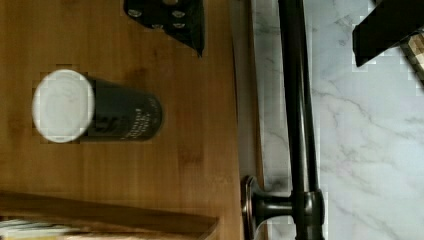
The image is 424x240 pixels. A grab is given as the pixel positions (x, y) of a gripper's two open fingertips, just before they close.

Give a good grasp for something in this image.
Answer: [[91, 158], [103, 62]]

